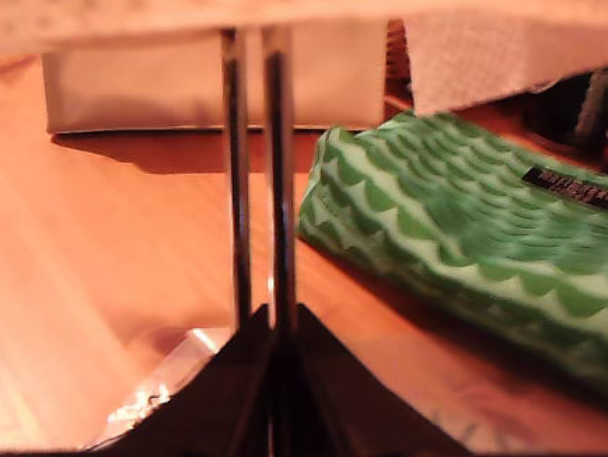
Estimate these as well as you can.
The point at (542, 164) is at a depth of 371 mm.
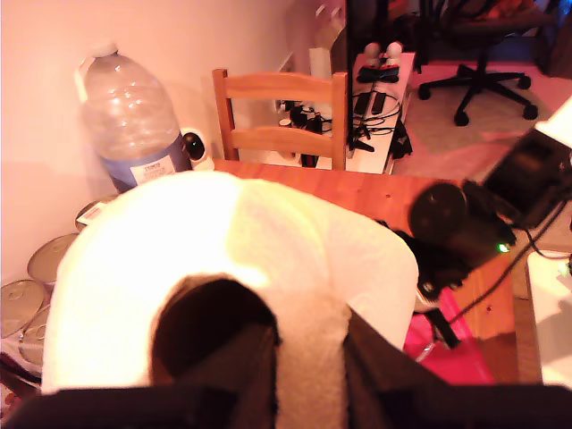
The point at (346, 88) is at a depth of 902 mm.
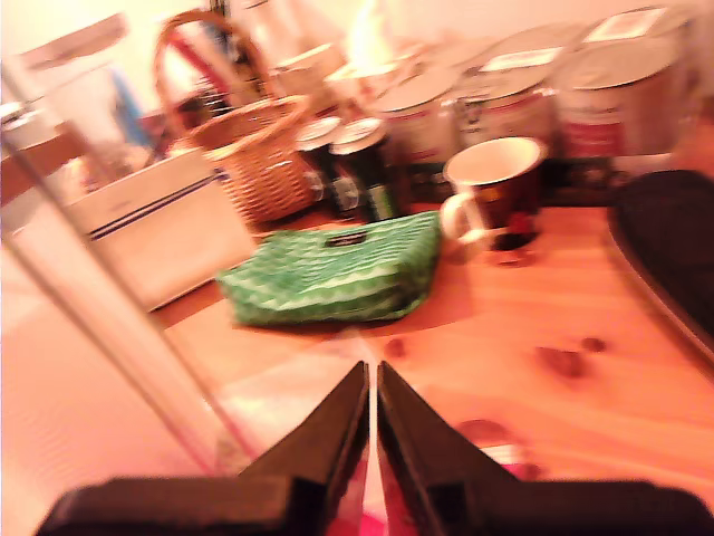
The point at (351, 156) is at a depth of 528 mm.
